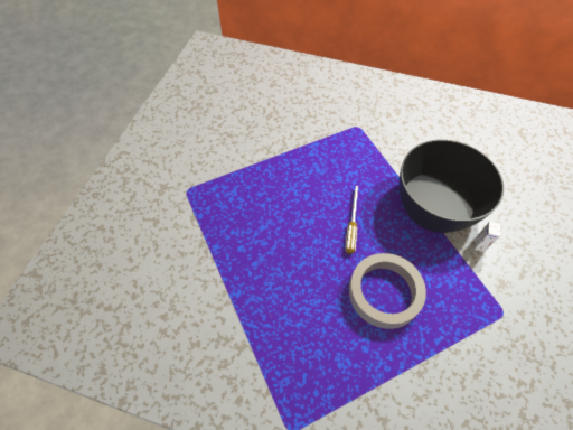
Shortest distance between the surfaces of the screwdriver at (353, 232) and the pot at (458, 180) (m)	0.065
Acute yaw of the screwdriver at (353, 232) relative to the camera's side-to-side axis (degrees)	80
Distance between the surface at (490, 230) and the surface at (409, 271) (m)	0.130
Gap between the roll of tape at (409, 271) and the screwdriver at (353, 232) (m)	0.021
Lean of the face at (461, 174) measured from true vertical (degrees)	21
